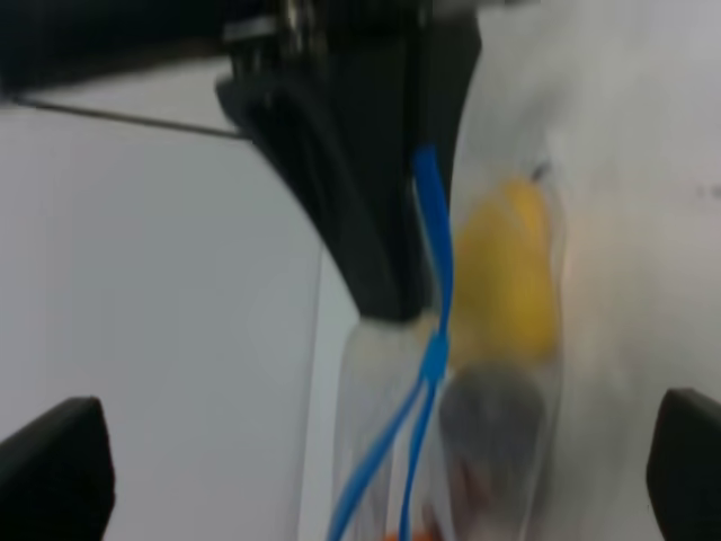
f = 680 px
Query: Tell me the distance from the viewpoint to the blue zipper strip at pixel (x=434, y=225). A rough figure will do.
Result: 17 cm.
Query: How far into the scene is the point at (x=18, y=380), counting from the camera? A rough figure will do.
Result: 49 cm.
Query: How far is the point at (x=94, y=347) from where the picture was taken? A rough figure will do.
Result: 50 cm.
